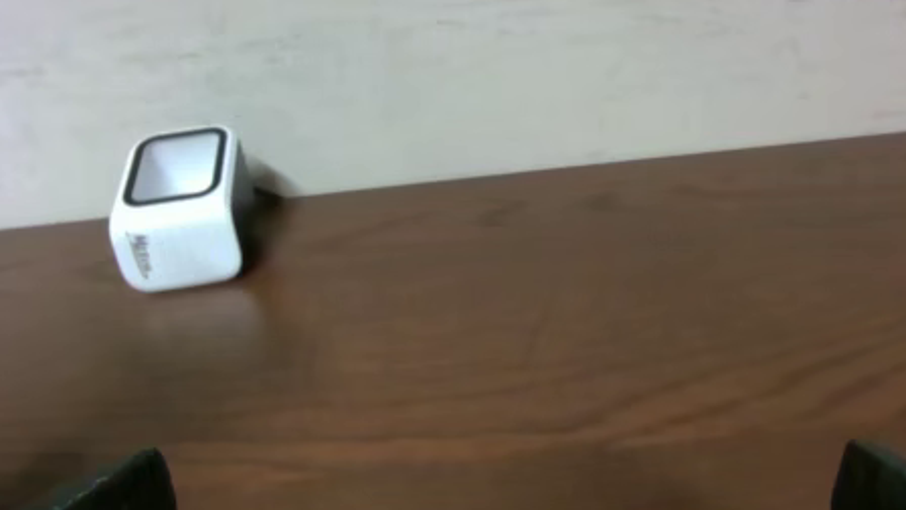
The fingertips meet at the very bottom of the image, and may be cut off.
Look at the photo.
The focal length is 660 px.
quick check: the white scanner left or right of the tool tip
Left
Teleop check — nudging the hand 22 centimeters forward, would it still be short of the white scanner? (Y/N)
Y
